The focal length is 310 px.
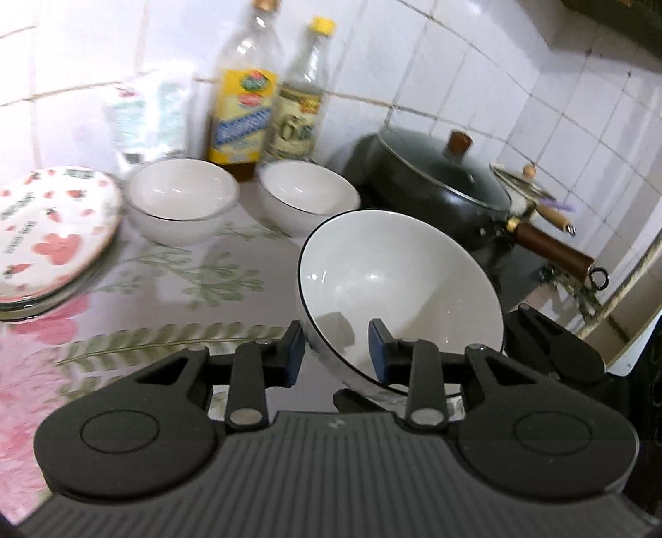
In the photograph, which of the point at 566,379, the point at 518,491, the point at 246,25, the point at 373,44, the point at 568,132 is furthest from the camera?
the point at 568,132

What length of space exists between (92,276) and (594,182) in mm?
1166

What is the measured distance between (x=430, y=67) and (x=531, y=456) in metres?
0.657

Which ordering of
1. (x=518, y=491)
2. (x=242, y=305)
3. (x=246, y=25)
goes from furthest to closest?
(x=246, y=25) > (x=242, y=305) > (x=518, y=491)

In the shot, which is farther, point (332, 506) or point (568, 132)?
point (568, 132)

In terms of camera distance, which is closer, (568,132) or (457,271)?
(457,271)

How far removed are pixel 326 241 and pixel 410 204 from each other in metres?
0.282

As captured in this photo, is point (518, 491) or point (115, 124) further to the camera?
point (115, 124)

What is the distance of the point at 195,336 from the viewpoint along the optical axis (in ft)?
0.764

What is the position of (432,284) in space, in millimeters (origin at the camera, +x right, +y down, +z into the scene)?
(63, 18, 190)

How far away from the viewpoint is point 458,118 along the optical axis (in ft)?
2.247

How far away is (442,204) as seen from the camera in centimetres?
39.5

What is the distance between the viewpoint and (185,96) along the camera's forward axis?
0.323 m

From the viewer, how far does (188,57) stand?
30.5cm

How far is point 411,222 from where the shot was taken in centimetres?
18.9

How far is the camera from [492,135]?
0.828m

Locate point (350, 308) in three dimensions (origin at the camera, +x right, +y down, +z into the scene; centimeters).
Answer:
(1.0, 3.0, 17.6)

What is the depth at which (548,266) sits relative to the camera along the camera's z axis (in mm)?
721

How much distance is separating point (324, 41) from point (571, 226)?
59.4 cm

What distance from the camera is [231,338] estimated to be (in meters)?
0.245

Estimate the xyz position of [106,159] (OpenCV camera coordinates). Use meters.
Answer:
(-0.316, -0.134, 0.330)

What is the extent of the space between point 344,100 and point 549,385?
52.7 cm

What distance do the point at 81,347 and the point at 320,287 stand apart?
0.673 feet
